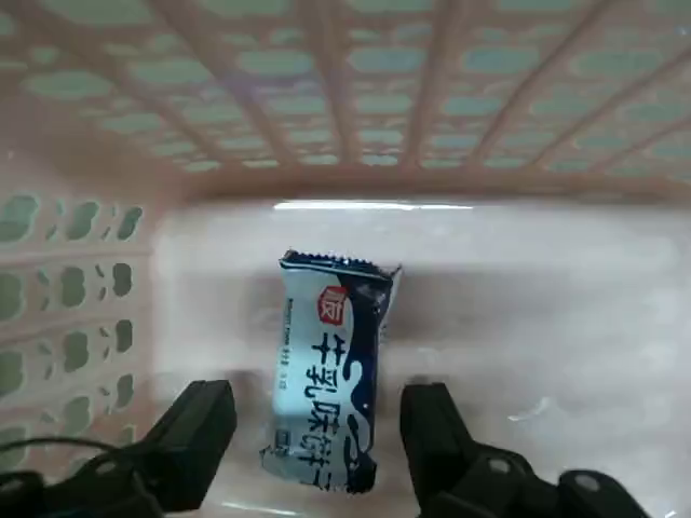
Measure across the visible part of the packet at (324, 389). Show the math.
True size ≈ 8.8 cm
Edges: (313, 484), (341, 257)
Size in pixels = √((341 − 313)² + (484 − 257)²) = 229 px
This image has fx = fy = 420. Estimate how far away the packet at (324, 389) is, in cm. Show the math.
Distance from the camera = focal length × true size ÷ size in pixels = 420 × 8.8 ÷ 229 = 16.1 cm
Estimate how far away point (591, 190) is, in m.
0.164
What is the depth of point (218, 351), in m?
0.181
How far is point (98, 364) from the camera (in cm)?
15.0
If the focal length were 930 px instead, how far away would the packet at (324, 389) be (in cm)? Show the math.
Distance from the camera = focal length × true size ÷ size in pixels = 930 × 8.8 ÷ 229 = 35.7 cm
